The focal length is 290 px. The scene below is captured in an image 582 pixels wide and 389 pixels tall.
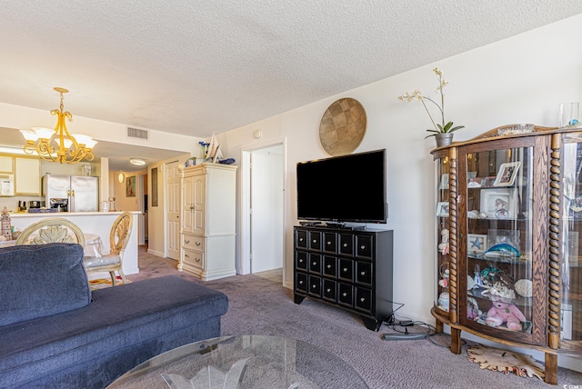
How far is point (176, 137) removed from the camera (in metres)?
5.27

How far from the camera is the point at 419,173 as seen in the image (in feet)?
8.95

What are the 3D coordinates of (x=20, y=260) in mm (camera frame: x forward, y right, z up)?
(1720, -1628, -397)

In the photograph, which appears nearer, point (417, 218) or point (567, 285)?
point (567, 285)

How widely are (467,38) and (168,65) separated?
2552 mm

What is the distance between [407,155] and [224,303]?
2.14 m

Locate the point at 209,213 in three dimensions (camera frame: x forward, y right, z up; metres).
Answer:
(4.53, -1.29, -0.30)

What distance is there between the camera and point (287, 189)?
3.97 meters

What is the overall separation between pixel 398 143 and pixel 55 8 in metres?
2.89

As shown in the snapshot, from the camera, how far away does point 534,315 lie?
1867 millimetres

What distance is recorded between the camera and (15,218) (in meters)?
3.96

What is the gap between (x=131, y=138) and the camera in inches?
184

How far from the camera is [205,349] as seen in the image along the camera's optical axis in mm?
1592

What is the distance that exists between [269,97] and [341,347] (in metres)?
2.76

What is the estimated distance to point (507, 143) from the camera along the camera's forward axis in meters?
1.95

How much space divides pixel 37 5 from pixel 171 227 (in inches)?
188

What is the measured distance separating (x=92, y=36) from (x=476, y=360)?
12.3 ft

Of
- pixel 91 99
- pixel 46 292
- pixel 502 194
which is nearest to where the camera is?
pixel 46 292

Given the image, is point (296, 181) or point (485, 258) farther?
point (296, 181)

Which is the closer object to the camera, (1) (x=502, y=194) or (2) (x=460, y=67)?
(1) (x=502, y=194)

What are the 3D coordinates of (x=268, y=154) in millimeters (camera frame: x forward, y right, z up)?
(5035, -393, 713)

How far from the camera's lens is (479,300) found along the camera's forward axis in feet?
6.94

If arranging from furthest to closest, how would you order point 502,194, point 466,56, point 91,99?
1. point 91,99
2. point 466,56
3. point 502,194
